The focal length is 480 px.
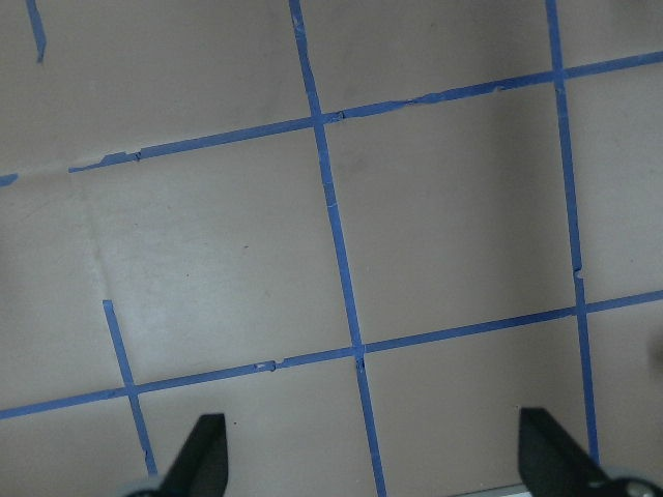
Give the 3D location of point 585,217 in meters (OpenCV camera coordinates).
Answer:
(0.258, -0.031, 0.494)

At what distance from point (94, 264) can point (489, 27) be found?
456 millimetres

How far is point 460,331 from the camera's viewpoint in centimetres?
51.4

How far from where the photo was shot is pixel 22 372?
51.3 cm

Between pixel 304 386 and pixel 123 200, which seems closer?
pixel 123 200

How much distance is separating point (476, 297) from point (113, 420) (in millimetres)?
414

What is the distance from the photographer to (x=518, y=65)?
466 mm

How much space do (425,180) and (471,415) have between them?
0.865 feet

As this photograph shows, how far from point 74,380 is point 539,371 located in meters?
0.502

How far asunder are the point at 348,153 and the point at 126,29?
0.789 feet

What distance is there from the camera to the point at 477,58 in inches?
18.29

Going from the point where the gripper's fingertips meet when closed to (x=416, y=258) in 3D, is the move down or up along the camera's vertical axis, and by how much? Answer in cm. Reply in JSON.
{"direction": "up", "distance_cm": 4.7}

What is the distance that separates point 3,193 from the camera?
48.0cm

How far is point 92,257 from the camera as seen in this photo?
1.617ft

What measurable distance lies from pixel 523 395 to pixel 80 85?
1.826ft

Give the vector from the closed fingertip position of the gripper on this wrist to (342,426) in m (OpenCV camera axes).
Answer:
(-0.002, 0.138, 0.370)

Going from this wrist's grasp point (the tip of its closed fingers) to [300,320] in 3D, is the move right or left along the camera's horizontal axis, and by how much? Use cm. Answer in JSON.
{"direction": "left", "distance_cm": 4.6}

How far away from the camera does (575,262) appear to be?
1.646ft

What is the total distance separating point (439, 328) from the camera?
0.513m

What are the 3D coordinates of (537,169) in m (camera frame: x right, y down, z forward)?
(0.204, -0.080, 0.484)

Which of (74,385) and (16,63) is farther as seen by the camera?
(74,385)

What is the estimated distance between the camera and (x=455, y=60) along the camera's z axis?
1.525 ft

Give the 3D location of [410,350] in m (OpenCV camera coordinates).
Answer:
(0.083, 0.109, 0.516)

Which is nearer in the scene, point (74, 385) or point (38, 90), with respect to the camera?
point (38, 90)

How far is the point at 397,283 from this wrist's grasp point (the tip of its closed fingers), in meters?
0.348
